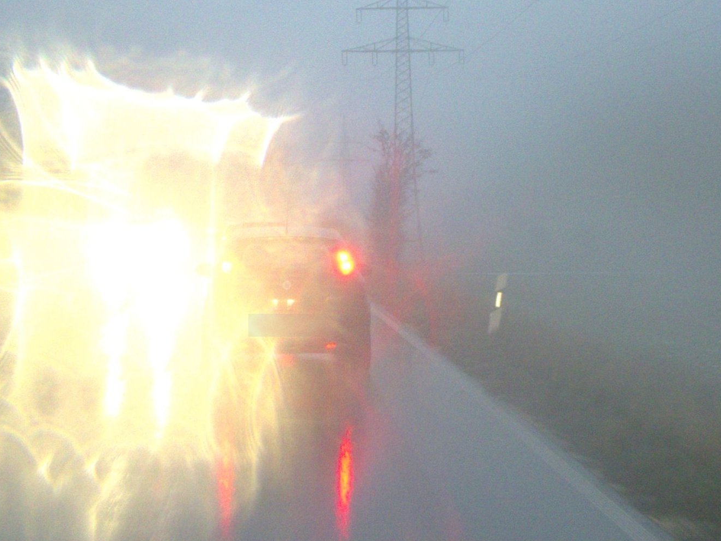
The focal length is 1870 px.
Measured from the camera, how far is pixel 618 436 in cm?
1263

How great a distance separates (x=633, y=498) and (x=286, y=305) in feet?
23.6

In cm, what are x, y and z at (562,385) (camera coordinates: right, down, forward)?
(181, 102, 1685)

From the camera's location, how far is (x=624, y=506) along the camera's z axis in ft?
32.9

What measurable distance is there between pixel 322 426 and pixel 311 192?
7.10 feet

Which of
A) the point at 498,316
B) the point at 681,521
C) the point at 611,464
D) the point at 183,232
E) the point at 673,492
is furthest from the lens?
the point at 183,232

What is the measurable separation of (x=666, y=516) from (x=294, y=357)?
763 centimetres

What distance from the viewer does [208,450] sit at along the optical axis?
56.5 ft

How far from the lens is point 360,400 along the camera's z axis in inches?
681

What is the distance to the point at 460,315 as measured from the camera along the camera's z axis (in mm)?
23174

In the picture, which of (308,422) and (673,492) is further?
(308,422)

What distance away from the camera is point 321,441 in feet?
56.7

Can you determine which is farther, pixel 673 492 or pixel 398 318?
pixel 398 318

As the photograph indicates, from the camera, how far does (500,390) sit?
54.8ft

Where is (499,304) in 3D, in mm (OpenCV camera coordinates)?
(1721, 420, 23130)

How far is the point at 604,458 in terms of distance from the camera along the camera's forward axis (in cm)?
1196

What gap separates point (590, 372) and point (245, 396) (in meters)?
3.22

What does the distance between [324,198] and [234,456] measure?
252 cm

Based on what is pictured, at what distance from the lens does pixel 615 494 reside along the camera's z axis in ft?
34.7

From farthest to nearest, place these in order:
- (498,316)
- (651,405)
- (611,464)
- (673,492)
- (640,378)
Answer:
(498,316) → (640,378) → (651,405) → (611,464) → (673,492)

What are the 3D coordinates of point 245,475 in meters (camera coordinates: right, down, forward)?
(-1.05, 1.88, 17.20)

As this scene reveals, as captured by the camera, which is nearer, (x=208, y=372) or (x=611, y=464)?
(x=611, y=464)

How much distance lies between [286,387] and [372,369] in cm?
82
